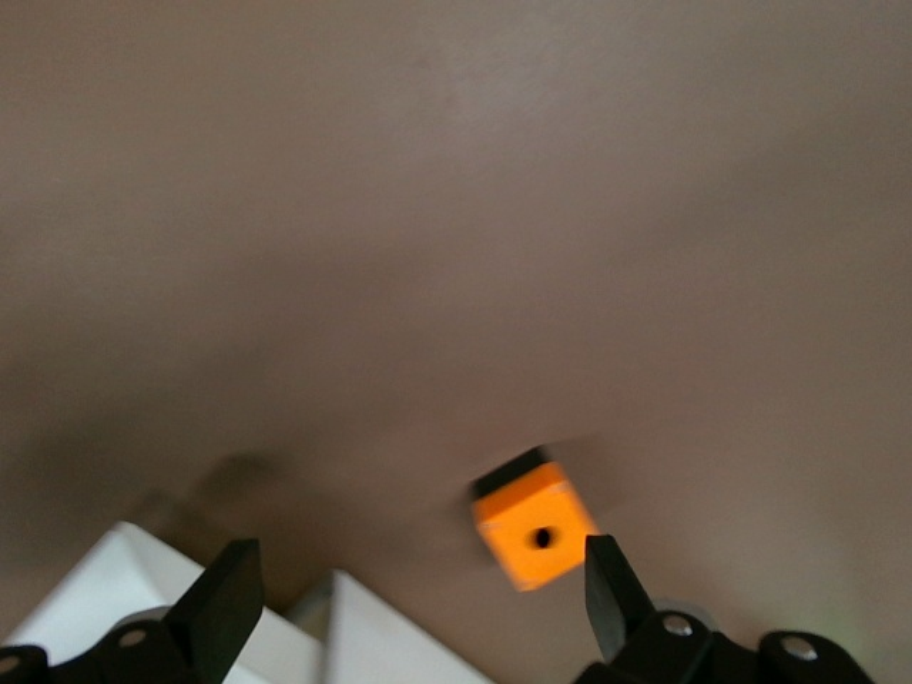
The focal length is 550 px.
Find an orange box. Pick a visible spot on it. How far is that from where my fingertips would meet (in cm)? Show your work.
Where the fingertips would meet: pixel (423, 545), depth ~ 16.4 cm
Orange box: pixel (533, 520), depth ~ 43.2 cm
Forward = object depth - fingertip depth = 43.2 - 16.4 = 26.8 cm
Right of the fingertips ~ 6.9 cm
Down from the fingertips ~ 7.9 cm
Distance = sqrt(forward**2 + right**2 + down**2) = sqrt(26.8**2 + 6.9**2 + 7.9**2) = 28.8 cm
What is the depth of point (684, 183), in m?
0.430
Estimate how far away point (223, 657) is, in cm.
12.3
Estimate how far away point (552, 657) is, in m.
0.552
